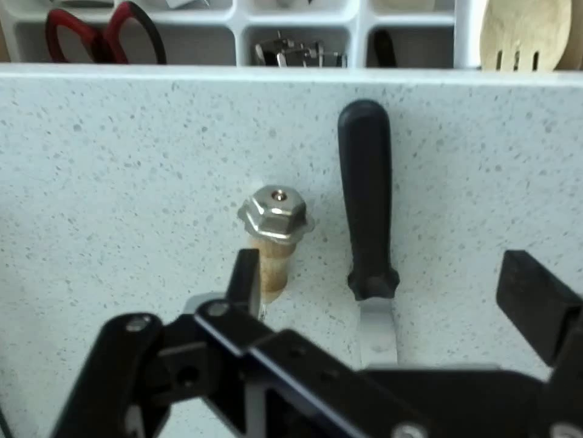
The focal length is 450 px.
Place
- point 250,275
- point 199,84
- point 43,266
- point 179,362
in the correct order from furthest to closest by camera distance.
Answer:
point 43,266 → point 199,84 → point 250,275 → point 179,362

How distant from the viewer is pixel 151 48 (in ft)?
1.163

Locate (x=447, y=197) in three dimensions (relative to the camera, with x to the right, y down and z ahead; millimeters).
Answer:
(98, -14, 280)

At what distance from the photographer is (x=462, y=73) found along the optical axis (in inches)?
10.10

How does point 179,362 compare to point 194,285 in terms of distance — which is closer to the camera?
point 179,362

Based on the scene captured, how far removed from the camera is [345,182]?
0.261 m

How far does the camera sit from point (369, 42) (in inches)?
13.73

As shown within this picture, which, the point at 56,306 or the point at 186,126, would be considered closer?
the point at 186,126

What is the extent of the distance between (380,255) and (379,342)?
0.067 meters

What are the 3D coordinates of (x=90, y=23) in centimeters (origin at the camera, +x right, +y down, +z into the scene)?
(-15.7, -15.3, 35.1)

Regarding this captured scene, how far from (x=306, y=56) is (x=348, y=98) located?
12.3 cm

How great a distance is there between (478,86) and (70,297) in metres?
0.315

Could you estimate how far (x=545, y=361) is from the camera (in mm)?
133

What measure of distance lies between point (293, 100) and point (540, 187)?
159 millimetres

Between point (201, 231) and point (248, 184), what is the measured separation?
0.161 feet

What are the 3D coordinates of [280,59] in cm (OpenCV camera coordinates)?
(-0.9, -12.9, 36.0)

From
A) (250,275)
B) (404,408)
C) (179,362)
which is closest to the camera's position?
(404,408)

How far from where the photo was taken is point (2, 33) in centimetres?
35.7

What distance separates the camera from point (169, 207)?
0.295 m

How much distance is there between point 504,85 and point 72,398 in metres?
0.250

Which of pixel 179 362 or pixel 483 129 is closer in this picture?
pixel 179 362

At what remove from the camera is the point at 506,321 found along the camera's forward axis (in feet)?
1.059

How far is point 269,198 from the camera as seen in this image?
10.20 inches
